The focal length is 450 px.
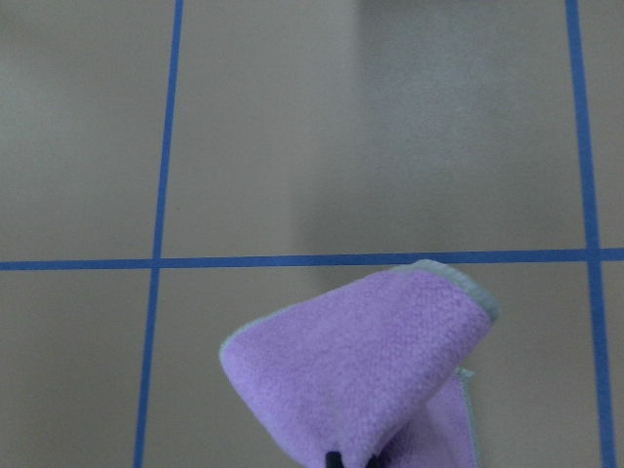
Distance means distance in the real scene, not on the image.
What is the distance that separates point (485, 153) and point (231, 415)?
0.329m

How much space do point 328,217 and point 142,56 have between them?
0.295 metres

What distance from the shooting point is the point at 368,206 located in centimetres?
41.7

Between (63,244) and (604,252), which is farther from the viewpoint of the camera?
(63,244)

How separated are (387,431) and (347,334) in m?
0.044

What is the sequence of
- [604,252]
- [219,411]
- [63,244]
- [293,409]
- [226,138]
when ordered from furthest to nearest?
[63,244] > [226,138] > [219,411] > [604,252] > [293,409]

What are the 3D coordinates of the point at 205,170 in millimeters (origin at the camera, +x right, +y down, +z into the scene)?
(-112, -65, 469)

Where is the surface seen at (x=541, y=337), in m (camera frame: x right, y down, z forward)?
(0.183, 0.084, 0.361)

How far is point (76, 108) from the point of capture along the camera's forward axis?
0.527m

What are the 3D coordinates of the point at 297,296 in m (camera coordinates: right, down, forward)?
(-0.014, 0.060, 0.420)

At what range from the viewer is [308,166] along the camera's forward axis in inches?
17.32

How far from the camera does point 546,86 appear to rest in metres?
0.393

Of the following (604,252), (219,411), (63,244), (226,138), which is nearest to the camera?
(604,252)

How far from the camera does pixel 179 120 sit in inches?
19.19

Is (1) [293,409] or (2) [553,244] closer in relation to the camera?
(1) [293,409]

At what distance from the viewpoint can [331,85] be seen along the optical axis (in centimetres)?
44.8

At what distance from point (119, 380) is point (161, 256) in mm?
130

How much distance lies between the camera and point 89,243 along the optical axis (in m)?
0.491

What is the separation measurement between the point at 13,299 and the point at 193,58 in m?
0.336

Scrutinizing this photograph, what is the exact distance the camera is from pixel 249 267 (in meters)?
0.438

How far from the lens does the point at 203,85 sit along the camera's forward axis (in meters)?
0.487

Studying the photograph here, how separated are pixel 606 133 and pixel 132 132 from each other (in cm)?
46.4
